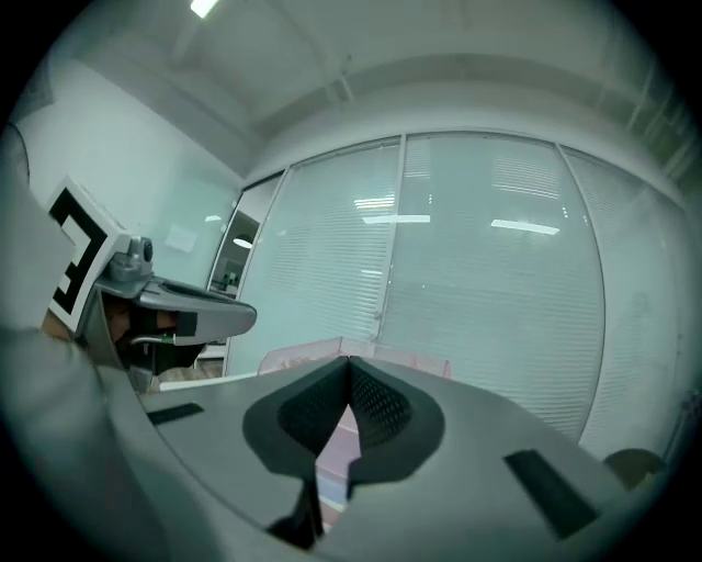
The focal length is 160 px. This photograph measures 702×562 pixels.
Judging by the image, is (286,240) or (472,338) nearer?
(472,338)

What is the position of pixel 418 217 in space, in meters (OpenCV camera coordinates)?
(0.318, -0.277, 0.729)

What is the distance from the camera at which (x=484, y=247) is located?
0.571 metres

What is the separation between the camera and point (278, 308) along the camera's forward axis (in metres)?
0.939

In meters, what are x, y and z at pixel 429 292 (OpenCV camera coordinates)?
(0.313, 0.066, 0.626)

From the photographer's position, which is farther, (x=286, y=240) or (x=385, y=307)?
(x=286, y=240)

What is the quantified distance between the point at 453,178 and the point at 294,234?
1.000 m

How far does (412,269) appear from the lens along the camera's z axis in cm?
68.0

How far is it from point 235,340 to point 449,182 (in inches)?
67.37

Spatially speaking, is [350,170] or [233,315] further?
[350,170]

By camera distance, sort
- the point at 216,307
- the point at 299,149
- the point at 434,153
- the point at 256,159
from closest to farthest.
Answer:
1. the point at 216,307
2. the point at 434,153
3. the point at 299,149
4. the point at 256,159

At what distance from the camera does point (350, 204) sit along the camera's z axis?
92.7 cm

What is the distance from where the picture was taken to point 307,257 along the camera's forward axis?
947 millimetres

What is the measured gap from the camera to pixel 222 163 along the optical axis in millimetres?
1461

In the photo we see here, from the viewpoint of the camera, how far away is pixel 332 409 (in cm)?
8.1

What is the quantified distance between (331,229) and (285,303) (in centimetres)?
50.7

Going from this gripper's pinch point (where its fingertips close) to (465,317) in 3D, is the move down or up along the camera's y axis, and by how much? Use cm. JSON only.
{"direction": "down", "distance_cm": 10.4}

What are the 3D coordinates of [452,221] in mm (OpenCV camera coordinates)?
(453, -247, 656)

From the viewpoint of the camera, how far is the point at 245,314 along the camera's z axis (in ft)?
0.412

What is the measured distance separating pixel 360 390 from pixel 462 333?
0.619 meters

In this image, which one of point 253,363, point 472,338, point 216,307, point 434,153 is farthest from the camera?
point 253,363

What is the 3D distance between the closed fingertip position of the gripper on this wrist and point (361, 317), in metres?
0.629

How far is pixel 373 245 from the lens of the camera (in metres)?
0.793

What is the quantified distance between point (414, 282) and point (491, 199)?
0.558m

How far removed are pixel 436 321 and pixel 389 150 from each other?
3.508 feet

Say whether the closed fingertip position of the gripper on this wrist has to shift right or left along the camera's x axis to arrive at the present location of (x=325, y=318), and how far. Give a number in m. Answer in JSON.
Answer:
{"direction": "left", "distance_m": 0.123}

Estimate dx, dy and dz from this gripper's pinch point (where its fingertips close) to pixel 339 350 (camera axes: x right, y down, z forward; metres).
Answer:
(-0.026, 0.153, 0.327)
